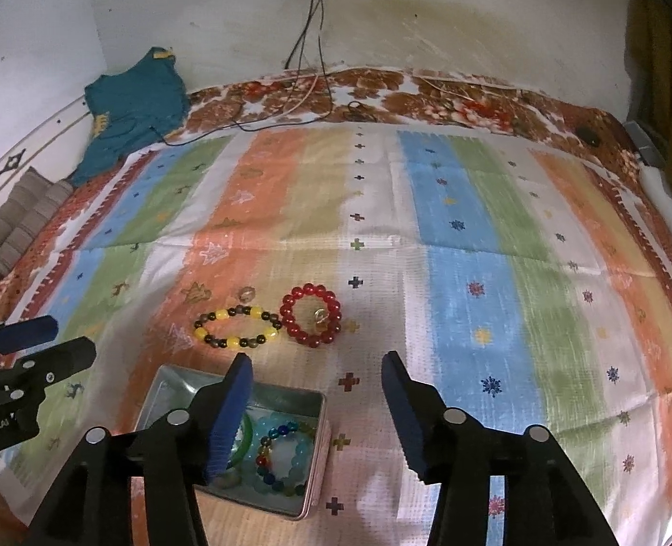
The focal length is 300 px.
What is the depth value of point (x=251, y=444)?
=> Around 215 mm.
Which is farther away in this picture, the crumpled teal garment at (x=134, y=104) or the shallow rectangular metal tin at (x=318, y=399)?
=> The crumpled teal garment.
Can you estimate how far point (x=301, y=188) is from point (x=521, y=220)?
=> Around 358 mm.
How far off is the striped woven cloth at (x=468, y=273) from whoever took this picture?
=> Around 331 mm.
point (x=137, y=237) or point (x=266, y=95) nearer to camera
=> Point (x=137, y=237).
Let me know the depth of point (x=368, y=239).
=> Around 370 mm.
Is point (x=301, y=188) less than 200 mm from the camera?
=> No.
